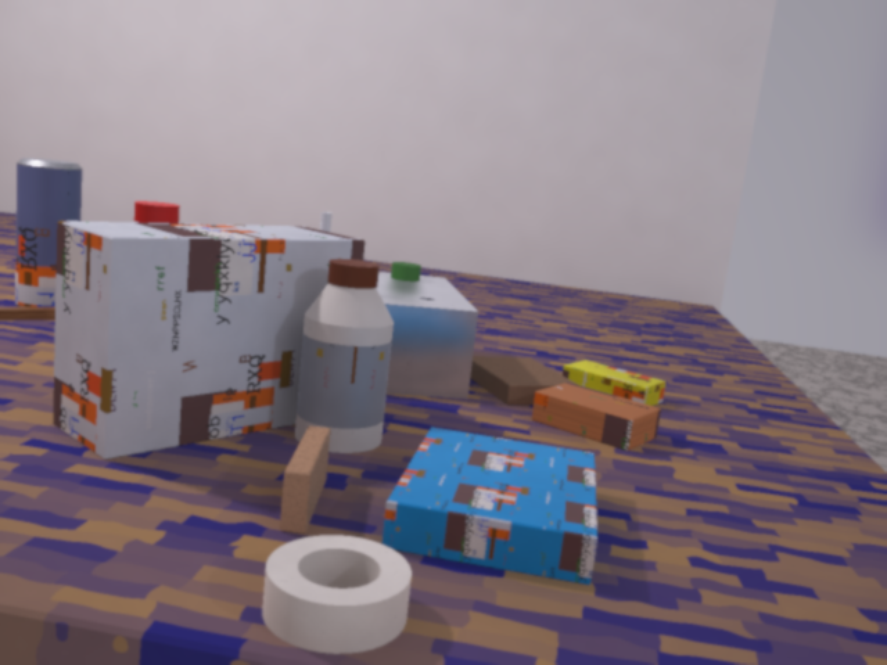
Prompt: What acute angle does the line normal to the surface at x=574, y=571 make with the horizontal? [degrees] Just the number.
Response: 0

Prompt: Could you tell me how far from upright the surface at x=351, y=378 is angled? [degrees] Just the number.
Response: 0

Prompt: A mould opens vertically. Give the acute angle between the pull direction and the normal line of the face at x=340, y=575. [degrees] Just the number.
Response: 90

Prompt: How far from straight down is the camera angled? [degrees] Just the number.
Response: 78

